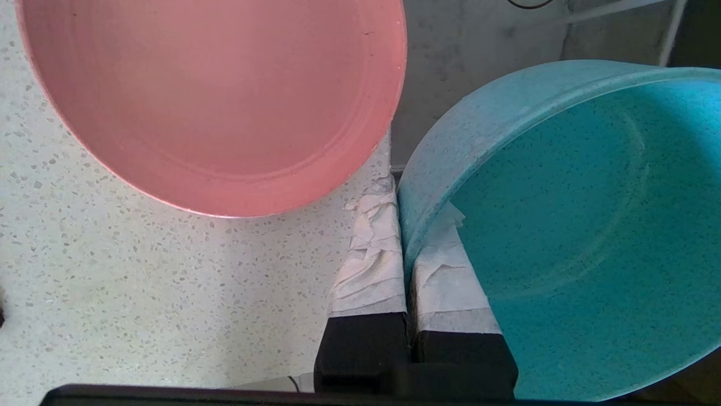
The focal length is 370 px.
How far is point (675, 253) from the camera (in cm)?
16.5
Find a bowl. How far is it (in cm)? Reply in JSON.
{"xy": [592, 225], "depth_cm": 18.2}
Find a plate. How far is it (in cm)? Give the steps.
Position in the image: (214, 95)
Opposite edges: (54, 108), (396, 108)
Size in the image = 396 − 54 = 342 px
True size ≈ 19.3 cm
Depth = focal length × true size / size in the image = 370 × 19.3 / 342 = 20.9 cm
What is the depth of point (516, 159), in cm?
15.9
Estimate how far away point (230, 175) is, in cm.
24.7
